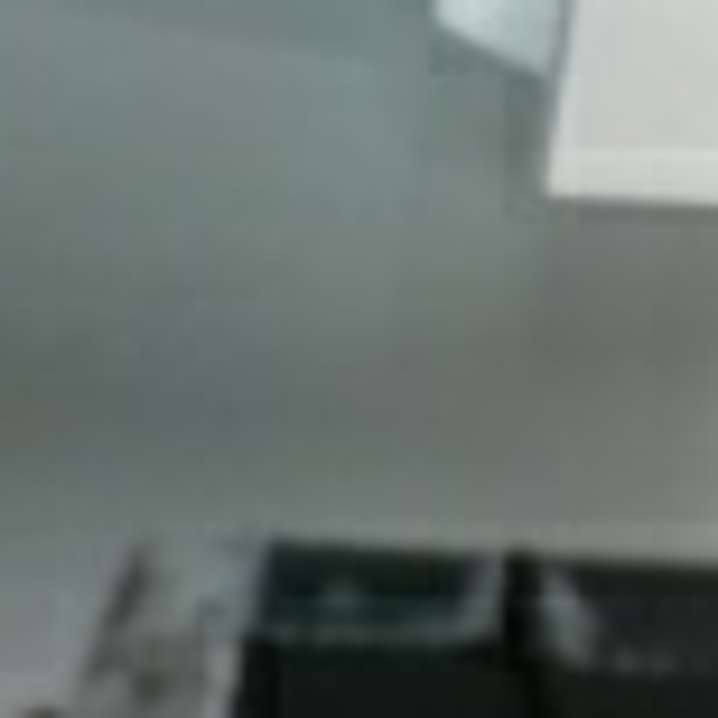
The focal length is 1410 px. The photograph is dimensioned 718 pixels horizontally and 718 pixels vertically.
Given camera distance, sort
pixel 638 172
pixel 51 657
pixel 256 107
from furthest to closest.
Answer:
pixel 51 657
pixel 256 107
pixel 638 172

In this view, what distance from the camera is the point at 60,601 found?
0.587 feet

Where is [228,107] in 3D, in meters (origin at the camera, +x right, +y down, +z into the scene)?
(-0.014, -0.027, 0.156)

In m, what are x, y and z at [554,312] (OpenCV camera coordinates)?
(0.023, -0.005, 0.162)

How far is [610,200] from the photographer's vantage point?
157mm

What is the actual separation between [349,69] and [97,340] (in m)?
0.043

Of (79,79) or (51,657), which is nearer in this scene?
(79,79)

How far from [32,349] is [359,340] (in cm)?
3.8

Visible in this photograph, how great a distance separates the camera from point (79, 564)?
177 millimetres

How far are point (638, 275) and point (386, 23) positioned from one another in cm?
3.9

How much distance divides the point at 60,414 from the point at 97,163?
0.101ft

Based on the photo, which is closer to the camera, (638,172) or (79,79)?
(638,172)

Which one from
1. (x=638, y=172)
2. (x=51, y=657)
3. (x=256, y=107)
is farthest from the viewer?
(x=51, y=657)

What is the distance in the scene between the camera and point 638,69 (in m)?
0.125

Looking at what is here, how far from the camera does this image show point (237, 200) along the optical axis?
15.9 cm

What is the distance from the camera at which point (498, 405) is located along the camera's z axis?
0.166m

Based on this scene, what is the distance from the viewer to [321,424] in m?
0.168

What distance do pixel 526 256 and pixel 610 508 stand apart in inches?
1.33

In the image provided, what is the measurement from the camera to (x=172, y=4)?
0.153m

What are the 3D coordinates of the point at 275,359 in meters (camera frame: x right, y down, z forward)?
(-0.010, 0.000, 0.165)

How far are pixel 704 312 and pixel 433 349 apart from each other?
0.103 ft

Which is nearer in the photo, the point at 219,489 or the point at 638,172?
the point at 638,172

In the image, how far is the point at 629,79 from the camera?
12.5 centimetres
